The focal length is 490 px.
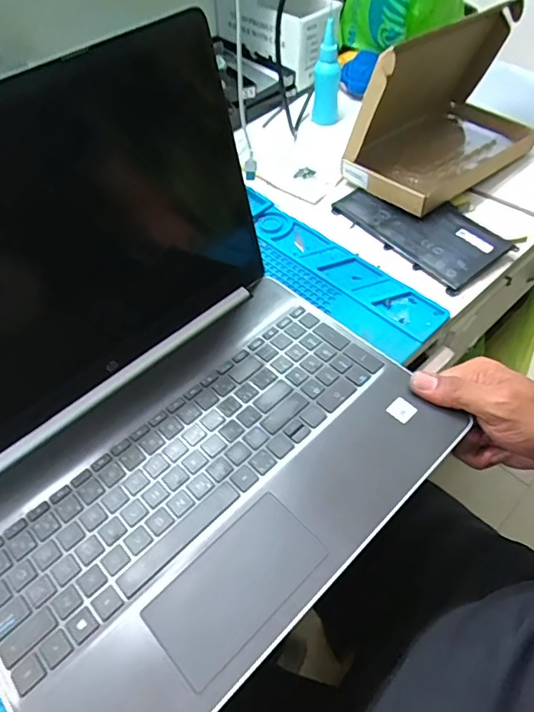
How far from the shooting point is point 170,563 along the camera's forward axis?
334 millimetres

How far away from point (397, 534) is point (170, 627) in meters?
0.323

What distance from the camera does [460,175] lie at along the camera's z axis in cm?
59.3

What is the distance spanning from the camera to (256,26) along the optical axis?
76.7cm

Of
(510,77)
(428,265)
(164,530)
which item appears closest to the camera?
(164,530)

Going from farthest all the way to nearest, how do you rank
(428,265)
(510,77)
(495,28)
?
1. (510,77)
2. (495,28)
3. (428,265)

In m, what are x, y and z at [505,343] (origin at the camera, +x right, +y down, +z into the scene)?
(0.447, -0.023, 0.924)

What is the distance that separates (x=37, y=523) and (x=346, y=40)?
836 millimetres

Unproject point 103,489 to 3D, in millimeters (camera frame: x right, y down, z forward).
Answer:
(-122, 99, 368)

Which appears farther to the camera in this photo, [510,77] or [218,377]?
[510,77]

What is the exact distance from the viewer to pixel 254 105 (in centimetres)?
71.4

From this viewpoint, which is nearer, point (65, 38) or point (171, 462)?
point (171, 462)

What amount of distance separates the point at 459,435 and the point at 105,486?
274mm

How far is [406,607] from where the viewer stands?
55.9 centimetres

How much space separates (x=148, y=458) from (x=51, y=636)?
5.03 inches

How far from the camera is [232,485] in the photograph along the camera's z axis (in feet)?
1.193

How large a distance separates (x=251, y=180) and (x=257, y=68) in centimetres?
31.2

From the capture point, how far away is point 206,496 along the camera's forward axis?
0.360 m

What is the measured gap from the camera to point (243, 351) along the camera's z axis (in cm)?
44.0

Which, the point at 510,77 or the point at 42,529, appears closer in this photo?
the point at 42,529

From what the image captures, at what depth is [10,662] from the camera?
0.303 meters

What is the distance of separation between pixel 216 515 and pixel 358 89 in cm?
65.5

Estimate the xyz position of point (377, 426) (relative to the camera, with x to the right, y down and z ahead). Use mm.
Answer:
(87, 55, 388)
